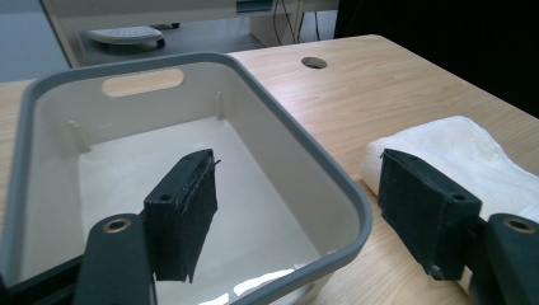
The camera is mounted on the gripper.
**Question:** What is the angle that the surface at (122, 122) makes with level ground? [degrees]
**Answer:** 84

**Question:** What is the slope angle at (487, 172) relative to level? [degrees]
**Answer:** 15

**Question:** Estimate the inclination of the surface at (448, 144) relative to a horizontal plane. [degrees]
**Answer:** 21

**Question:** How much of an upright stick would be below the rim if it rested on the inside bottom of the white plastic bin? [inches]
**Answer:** 3.4

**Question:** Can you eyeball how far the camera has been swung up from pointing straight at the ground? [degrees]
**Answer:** 47

